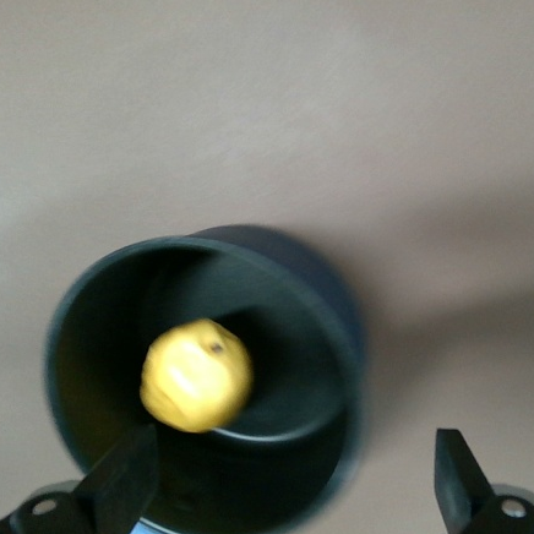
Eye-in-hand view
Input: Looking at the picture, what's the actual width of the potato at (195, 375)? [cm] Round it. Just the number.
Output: 7
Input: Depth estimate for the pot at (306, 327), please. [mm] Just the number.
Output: 307
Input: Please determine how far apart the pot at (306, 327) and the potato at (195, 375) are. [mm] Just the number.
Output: 75
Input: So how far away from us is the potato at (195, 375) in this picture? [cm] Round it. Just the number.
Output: 27
